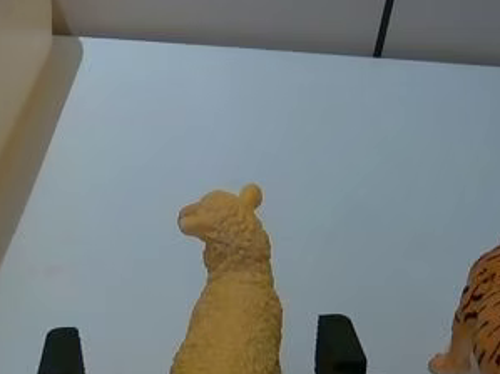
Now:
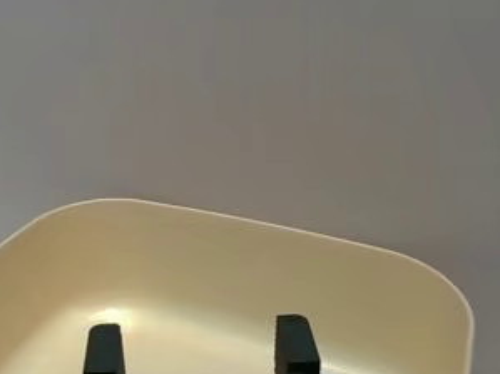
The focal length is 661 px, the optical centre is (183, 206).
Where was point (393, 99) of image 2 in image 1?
out of view
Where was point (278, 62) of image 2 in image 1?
out of view
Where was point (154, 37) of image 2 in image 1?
out of view
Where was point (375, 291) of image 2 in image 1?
out of view
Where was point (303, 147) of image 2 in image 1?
out of view
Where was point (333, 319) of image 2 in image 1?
out of view
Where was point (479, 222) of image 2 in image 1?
out of view
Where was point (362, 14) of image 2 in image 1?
out of view
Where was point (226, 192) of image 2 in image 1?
out of view
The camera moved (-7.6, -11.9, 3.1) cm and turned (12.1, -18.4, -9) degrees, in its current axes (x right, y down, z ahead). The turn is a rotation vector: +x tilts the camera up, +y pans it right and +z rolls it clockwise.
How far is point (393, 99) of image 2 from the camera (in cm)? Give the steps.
In image 1: out of view, so can't triangulate
Estimated depth ≈ 30.3 cm
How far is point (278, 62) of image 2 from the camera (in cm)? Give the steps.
In image 1: out of view, so can't triangulate
Estimated depth ≈ 31.9 cm
